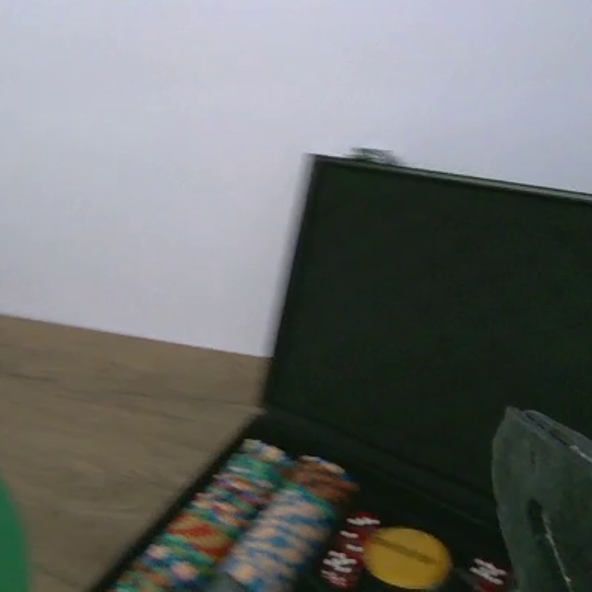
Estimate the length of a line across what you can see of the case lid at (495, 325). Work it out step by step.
Real size ≈ 19.7 cm
Endpoints: (471, 487), (516, 186)
Apparent size = √((516 − 471)² + (487 − 186)²) = 304 px
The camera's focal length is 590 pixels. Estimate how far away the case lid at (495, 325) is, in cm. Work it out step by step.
Depth = focal length × real size / apparent size = 590 × 19.7 / 304 = 38.2 cm
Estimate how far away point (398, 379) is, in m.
0.407
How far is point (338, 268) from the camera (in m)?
0.435
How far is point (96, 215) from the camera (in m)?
0.581
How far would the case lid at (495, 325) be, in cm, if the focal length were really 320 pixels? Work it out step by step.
Depth = focal length × real size / apparent size = 320 × 19.7 / 304 = 20.7 cm
